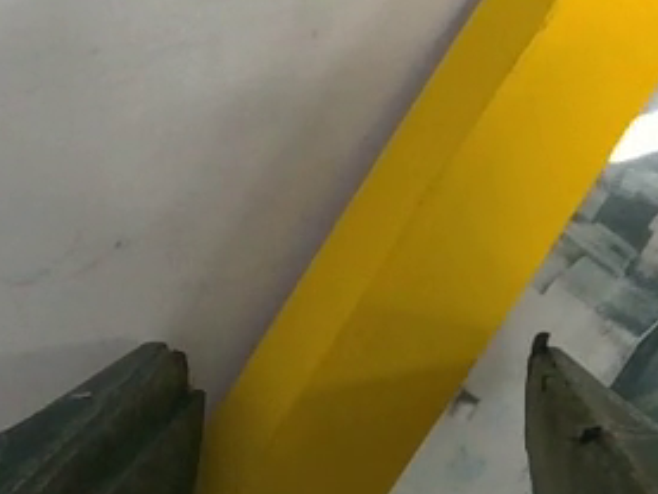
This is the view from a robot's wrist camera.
Q1. How big is the depth gap between the surface at (530,319) and the surface at (523,74), in meters? Return JSON.
A1. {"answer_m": 0.039}

Q2. How much distance lies between the surface at (549,210) and the surface at (160,312), point to point, in meters? Return JSON.
A2. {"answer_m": 0.056}

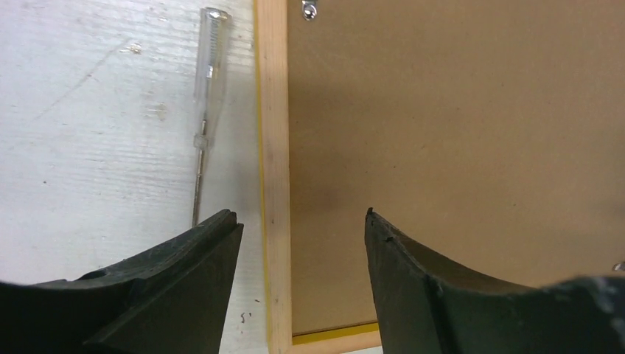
Q3. How much distance lies between the surface at (149,255) and the surface at (245,210), point to point, in meters? Return JSON.
A3. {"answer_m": 0.108}

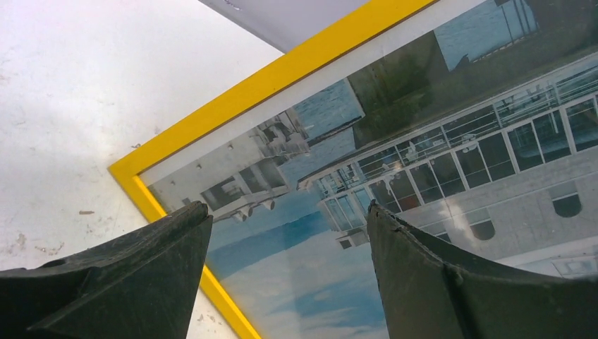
Q4. How much distance lies between the surface at (537,189) and the surface at (316,260), point to point, in meters? Return JSON.
A4. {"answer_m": 0.197}

